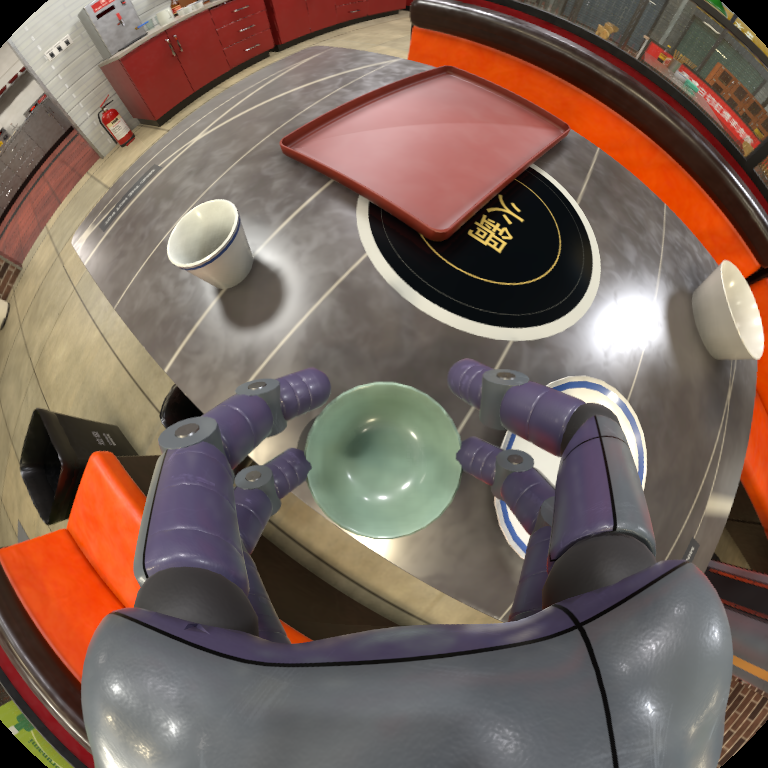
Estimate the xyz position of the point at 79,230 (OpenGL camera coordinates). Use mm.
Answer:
(-504, 254, -281)

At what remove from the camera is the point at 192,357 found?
0.802 ft

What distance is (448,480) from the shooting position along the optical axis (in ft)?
0.519

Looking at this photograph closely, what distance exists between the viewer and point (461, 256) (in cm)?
26.1

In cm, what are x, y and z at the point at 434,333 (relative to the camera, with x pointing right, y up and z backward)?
(4.2, 4.2, -24.9)

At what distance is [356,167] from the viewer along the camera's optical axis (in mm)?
278

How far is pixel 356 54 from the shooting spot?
1.145ft

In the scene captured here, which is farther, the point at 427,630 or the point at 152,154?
the point at 152,154

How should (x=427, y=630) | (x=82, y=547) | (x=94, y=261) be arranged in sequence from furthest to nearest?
(x=82, y=547) → (x=94, y=261) → (x=427, y=630)

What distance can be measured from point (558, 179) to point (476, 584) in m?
0.459

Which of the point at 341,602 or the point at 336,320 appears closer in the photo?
the point at 336,320

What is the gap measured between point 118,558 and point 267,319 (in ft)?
2.504

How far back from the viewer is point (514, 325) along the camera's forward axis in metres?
0.250

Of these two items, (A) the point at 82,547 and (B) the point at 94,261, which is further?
(A) the point at 82,547

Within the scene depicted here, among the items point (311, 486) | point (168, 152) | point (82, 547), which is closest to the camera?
point (311, 486)

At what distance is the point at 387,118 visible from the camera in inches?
11.68

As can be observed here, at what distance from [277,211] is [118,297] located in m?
0.217

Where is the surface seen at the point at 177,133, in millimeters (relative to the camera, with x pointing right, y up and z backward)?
(-348, 423, -310)

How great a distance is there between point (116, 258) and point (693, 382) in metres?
0.748

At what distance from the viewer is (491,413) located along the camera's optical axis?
0.375 ft

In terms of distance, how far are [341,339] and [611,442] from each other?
0.699 feet

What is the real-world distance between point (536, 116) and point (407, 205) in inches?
12.98

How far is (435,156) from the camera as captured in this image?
0.282 m
